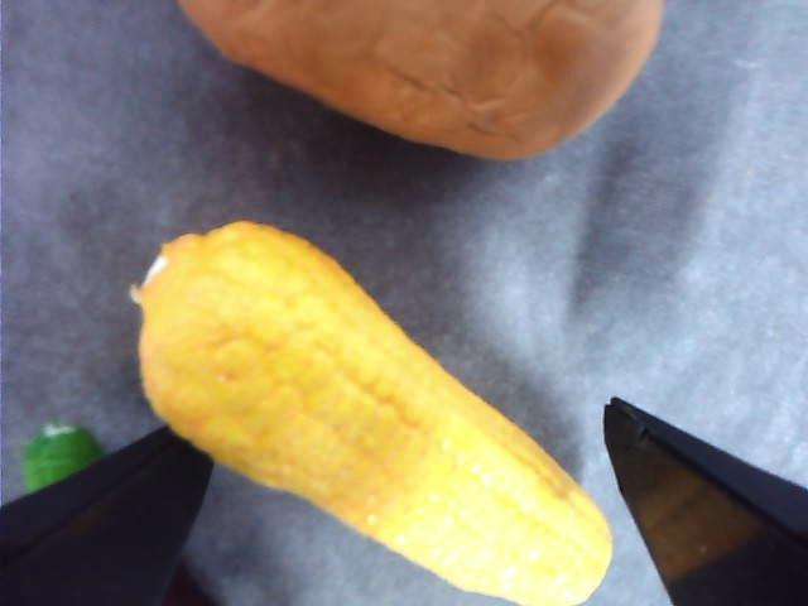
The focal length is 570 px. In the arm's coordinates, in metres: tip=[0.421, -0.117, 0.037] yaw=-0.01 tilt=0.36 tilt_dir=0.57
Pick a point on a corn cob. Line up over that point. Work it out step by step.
Corn cob: at (355, 418)
Spot straight below the gripper: (413, 419)
Error right in the picture ≈ -0.016 m
Error up in the picture ≈ 0.009 m
Picture right, in the arm's axes = (cos(yaw), sin(yaw)) = (cos(-0.01), sin(-0.01)) = (1.000, -0.010)
Picture up, in the arm's axes = (-sin(yaw), cos(yaw)) = (0.010, 1.000)
Move = error right × picture right + error up × picture up = -0.016 × (1.000, -0.010) + 0.009 × (0.010, 1.000) = (-0.016, 0.009) m
Goal = tip + move = (0.421, -0.117) + (-0.016, 0.009) = (0.405, -0.108) m
Distance to move = √((-0.016)² + 0.009²) = 0.018 m
Lined up to begin with (within 0.02 m)? 0.018 < 0.02, so yes
